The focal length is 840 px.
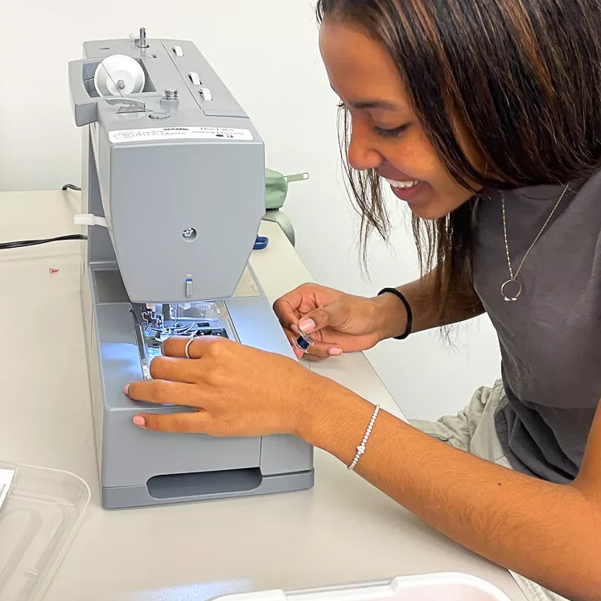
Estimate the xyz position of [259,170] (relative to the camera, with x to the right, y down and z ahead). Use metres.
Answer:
(-0.04, -0.12, 0.77)

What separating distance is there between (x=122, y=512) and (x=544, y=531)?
40cm

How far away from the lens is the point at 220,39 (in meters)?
1.54

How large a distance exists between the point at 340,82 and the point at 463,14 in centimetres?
14

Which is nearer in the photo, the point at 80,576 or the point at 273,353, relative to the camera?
the point at 80,576

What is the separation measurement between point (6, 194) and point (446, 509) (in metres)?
1.06

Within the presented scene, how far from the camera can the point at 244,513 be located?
842mm

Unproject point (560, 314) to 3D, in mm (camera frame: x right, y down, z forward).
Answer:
(290, 17, 956)

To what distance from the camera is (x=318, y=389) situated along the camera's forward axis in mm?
860

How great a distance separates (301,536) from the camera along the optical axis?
32.1 inches

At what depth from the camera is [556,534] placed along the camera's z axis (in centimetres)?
75

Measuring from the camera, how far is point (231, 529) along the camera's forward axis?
818mm

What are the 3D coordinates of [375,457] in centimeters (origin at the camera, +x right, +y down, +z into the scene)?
(7, 16, 83)

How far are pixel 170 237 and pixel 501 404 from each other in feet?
2.18

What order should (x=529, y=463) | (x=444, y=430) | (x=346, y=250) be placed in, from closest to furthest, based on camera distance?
(x=529, y=463) < (x=444, y=430) < (x=346, y=250)

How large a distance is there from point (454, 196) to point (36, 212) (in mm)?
818

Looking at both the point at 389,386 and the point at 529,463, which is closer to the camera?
the point at 529,463

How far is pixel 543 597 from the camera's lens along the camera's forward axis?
0.95 metres

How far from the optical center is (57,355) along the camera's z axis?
1.09 meters

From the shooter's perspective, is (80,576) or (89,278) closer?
(80,576)

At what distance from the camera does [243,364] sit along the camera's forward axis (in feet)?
2.81

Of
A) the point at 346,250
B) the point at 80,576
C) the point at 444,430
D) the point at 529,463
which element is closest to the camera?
the point at 80,576

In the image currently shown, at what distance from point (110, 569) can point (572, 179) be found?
60 cm
